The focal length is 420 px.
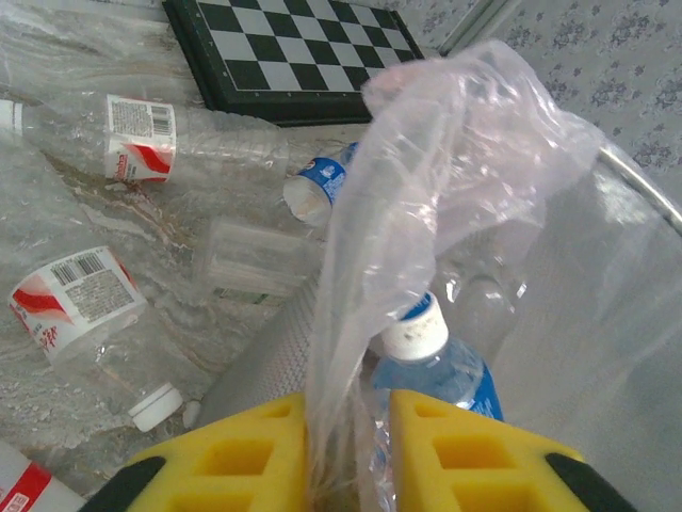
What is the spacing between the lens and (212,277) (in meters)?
0.32

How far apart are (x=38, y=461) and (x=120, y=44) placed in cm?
38.5

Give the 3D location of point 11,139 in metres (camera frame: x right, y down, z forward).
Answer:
(-0.242, -0.085, 0.298)

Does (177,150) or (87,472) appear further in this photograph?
(177,150)

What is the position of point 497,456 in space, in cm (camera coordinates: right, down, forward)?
(2.4, 3.1, 6.5)

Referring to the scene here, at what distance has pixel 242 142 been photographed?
385 mm

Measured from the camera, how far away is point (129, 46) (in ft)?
1.41

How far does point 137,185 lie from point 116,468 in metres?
0.23

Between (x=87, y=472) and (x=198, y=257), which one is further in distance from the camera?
(x=198, y=257)

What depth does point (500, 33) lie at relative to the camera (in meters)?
0.74

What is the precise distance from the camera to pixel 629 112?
61.7 centimetres

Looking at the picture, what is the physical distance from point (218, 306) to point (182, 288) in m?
0.03

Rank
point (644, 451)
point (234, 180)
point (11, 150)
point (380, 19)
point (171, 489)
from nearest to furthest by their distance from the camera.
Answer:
1. point (171, 489)
2. point (644, 451)
3. point (11, 150)
4. point (234, 180)
5. point (380, 19)

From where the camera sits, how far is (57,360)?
10.20 inches

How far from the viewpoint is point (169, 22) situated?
1.540ft

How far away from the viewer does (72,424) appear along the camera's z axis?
27.9 centimetres

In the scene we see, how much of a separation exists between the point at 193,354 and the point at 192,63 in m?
0.31
